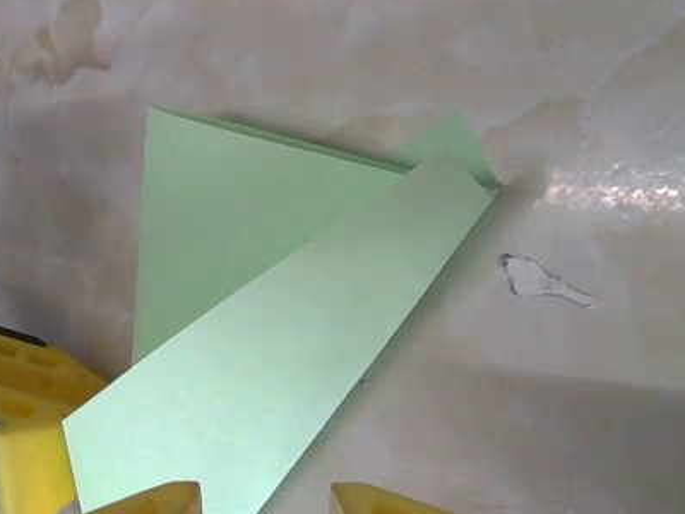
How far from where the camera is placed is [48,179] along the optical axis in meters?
0.221

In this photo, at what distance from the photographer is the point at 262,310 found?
13.3cm

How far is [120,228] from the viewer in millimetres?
197

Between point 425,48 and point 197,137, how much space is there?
0.214 feet

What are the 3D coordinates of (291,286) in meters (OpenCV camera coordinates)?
(-0.010, 0.006, 0.130)

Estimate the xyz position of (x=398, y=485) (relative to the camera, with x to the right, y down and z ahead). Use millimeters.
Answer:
(11, 49, 145)

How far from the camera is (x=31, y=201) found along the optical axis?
229 millimetres

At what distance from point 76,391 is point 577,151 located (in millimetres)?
153

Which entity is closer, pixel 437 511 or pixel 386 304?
pixel 437 511

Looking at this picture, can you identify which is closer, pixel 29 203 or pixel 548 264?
pixel 548 264

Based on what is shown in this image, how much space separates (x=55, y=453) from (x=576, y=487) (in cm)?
12.2

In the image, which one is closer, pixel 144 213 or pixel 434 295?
pixel 434 295

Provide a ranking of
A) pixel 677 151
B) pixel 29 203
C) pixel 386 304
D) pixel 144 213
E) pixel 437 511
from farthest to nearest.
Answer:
1. pixel 29 203
2. pixel 144 213
3. pixel 386 304
4. pixel 677 151
5. pixel 437 511

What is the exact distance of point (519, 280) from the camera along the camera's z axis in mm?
124

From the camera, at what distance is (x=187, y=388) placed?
5.54 inches

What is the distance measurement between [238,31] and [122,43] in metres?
0.048

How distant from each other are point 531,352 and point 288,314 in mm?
45

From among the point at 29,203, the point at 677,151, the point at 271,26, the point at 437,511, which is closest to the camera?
the point at 437,511

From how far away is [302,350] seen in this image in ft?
0.438

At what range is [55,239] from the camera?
0.726ft

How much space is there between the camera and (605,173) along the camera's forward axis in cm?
11.4

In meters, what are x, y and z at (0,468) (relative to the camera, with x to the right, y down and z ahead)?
(-0.082, 0.051, 0.153)

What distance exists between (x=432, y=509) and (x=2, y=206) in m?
0.220
